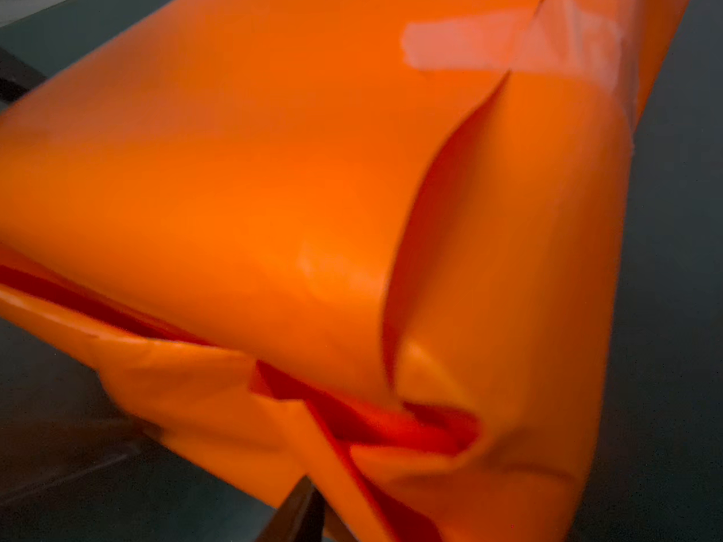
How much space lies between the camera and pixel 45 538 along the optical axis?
127 millimetres

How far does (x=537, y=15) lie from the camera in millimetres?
69

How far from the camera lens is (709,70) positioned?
17.3 centimetres

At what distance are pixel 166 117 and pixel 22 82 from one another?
3.81 inches

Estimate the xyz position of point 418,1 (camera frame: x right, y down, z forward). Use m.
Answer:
(0.013, -0.056, 0.084)

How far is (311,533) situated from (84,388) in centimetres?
11.4

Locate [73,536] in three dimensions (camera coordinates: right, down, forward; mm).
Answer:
(-83, 73, 125)

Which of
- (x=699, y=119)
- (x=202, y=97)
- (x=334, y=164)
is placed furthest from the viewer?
(x=699, y=119)

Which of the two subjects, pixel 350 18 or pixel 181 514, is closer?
pixel 350 18

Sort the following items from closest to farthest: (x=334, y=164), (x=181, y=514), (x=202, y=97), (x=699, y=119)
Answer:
(x=334, y=164)
(x=202, y=97)
(x=181, y=514)
(x=699, y=119)

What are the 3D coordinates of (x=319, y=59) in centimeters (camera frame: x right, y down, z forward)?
(-0.8, -4.1, 8.1)

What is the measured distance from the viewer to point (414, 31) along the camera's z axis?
77mm

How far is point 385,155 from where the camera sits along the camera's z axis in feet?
0.186

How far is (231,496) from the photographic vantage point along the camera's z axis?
4.71 inches

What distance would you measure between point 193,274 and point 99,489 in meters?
0.109

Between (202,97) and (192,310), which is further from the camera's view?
(202,97)

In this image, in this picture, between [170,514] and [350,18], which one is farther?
[170,514]

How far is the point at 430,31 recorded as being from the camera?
0.248 feet

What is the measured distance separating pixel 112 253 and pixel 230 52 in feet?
0.173

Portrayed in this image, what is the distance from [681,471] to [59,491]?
0.184 m

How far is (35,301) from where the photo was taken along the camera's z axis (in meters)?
0.098

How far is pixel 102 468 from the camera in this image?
5.33 inches
